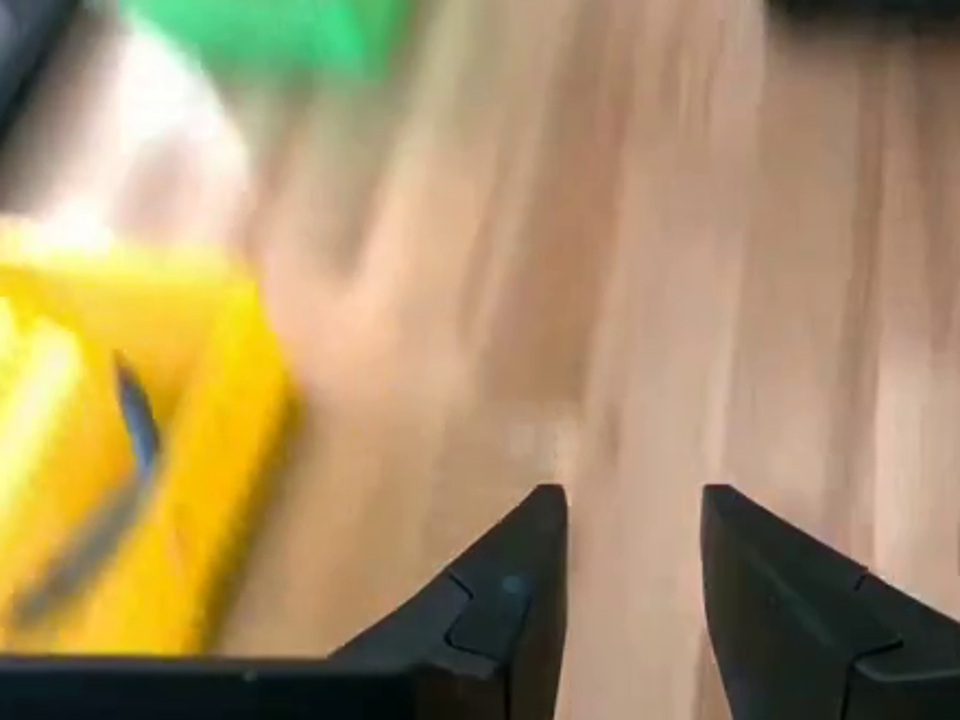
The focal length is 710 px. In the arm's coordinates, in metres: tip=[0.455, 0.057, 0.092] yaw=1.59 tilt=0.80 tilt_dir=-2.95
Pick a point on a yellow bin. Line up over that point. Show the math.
Yellow bin: pixel (1, 448)
Where the gripper would land: (677, 614)
Offset right in the image ≈ -0.219 m
Offset up in the image ≈ 0.056 m
Image right, in the arm's axes = (cos(yaw), sin(yaw)) = (cos(1.59), sin(1.59)) = (-0.019, 1.000)
Image up, in the arm's axes = (-sin(yaw), cos(yaw)) = (-1.000, -0.019)
Move = offset right × image right + offset up × image up = -0.219 × (-0.019, 1.000) + 0.056 × (-1.000, -0.019) = (-0.052, -0.220) m
New position = tip + move = (0.455, 0.057) + (-0.052, -0.220) = (0.403, -0.163) m
Length of the move = √((-0.052)² + (-0.220)²) = 0.226 m
Lined up before moving (within 0.02 m)? 0.226 ≥ 0.02, so no
